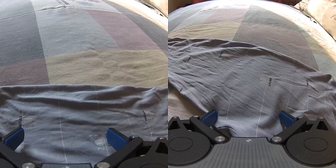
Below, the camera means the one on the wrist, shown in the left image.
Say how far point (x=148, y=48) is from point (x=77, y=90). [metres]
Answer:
0.265 m
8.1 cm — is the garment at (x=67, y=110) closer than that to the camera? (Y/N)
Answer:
N
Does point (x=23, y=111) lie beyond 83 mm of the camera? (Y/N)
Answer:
Y
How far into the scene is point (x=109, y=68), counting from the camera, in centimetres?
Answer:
24.1 cm
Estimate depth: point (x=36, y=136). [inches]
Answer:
5.6 in
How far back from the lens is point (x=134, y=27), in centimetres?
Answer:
39.3 cm
